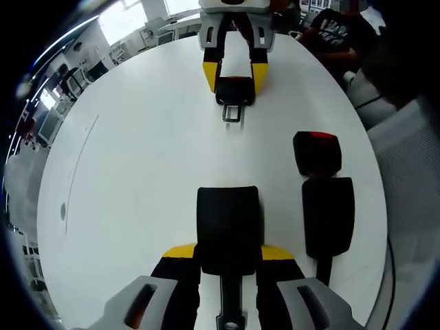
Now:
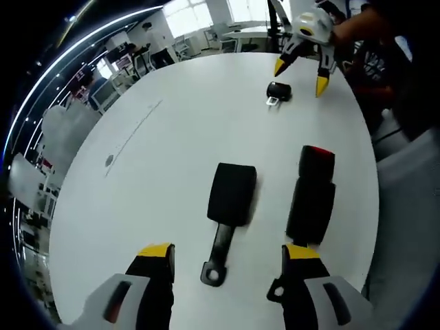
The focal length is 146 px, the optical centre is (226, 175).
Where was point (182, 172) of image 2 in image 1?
[145, 212]
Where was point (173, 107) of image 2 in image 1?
[111, 121]
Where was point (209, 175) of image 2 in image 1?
[183, 208]
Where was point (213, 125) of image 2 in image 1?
[165, 130]
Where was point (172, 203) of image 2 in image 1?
[151, 259]
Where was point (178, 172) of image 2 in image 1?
[140, 214]
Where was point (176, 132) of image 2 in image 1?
[120, 154]
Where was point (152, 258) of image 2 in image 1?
on the gripper
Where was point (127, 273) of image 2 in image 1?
on the gripper
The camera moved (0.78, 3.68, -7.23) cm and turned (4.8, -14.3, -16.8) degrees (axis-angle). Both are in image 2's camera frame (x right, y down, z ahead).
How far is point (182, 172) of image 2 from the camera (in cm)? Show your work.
In image 1: (145, 212)
Lens distortion: too large to triangulate
Depth ~ 23.5 cm
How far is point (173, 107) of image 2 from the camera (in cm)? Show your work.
In image 1: (111, 121)
Lens distortion: too large to triangulate
Depth ~ 33.9 cm
